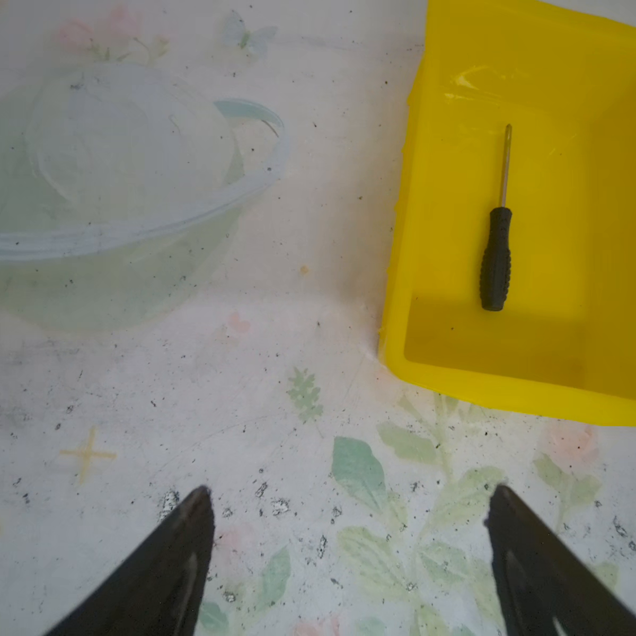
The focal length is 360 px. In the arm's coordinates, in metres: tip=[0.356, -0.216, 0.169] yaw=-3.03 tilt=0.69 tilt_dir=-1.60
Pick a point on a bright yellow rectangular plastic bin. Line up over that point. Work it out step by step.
Bright yellow rectangular plastic bin: at (582, 352)
Going straight down, the gripper lands at: (325, 438)
Offset right in the image ≈ 0.198 m
Offset up in the image ≈ 0.056 m
Image right, in the arm's axes = (cos(yaw), sin(yaw)) = (cos(-3.03), sin(-3.03)) = (-0.994, -0.111)
Image up, in the arm's axes = (-sin(yaw), cos(yaw)) = (0.111, -0.994)
Move = offset right × image right + offset up × image up = 0.198 × (-0.994, -0.111) + 0.056 × (0.111, -0.994) = (-0.191, -0.078) m
Target = tip + move = (0.356, -0.216) + (-0.191, -0.078) = (0.165, -0.294) m
Distance to move = √((-0.191)² + (-0.078)²) = 0.206 m
Already lined up (within 0.02 m)? 0.206 ≥ 0.02, so no
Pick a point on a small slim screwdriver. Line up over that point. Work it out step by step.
Small slim screwdriver: at (494, 283)
Going straight down, the gripper lands at: (325, 438)
Offset right in the image ≈ 0.123 m
Offset up in the image ≈ 0.102 m
Image right, in the arm's axes = (cos(yaw), sin(yaw)) = (cos(-3.03), sin(-3.03)) = (-0.994, -0.111)
Image up, in the arm's axes = (-sin(yaw), cos(yaw)) = (0.111, -0.994)
Move = offset right × image right + offset up × image up = 0.123 × (-0.994, -0.111) + 0.102 × (0.111, -0.994) = (-0.111, -0.115) m
Target = tip + move = (0.356, -0.216) + (-0.111, -0.115) = (0.245, -0.331) m
Distance to move = √((-0.111)² + (-0.115)²) = 0.160 m
Already lined up (within 0.02 m)? 0.160 ≥ 0.02, so no
